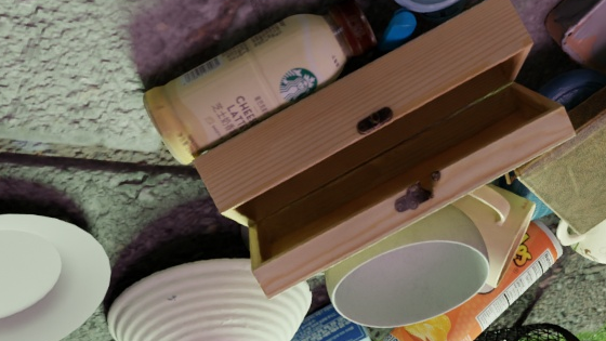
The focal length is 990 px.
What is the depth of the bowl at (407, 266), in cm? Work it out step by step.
Opposite edges: (337, 311), (482, 237)
Real span ~ 13.3 cm
Apparent span = sqrt((482 - 337)**2 + (311 - 237)**2) = 163 px
Depth = focal length * real span / apparent span = 990 * 13.3 / 163 = 80.8 cm
